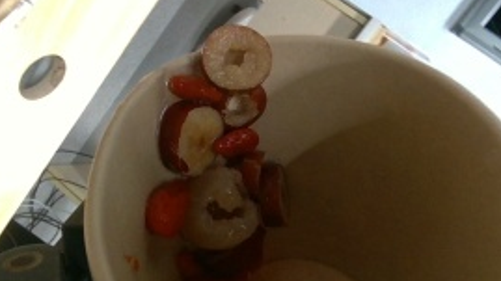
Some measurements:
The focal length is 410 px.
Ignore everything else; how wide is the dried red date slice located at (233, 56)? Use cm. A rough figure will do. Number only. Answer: 2
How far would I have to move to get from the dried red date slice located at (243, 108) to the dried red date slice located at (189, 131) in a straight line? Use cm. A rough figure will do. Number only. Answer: 2
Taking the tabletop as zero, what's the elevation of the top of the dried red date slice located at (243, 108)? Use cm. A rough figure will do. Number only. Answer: 22
